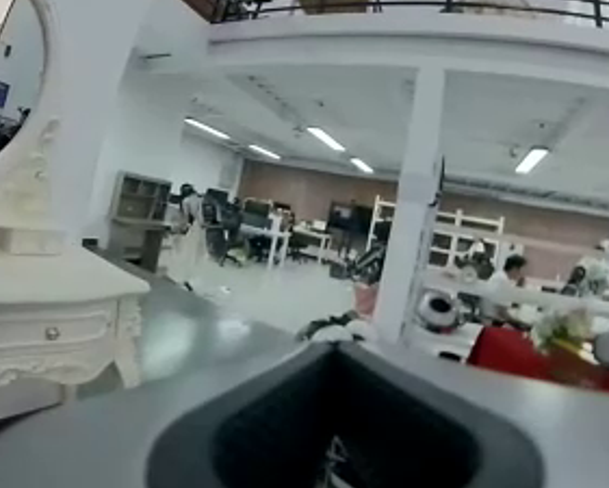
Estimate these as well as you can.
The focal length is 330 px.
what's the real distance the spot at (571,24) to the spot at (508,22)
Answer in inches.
19.2 in
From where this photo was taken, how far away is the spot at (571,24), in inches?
62.9 in.
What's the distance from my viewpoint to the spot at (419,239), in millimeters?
Depth: 2250 mm.
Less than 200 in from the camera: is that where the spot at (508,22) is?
Yes
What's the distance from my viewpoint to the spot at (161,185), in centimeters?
Roughly 425.7 cm from the viewpoint.
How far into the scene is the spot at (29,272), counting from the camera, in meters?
0.707 m from the camera.
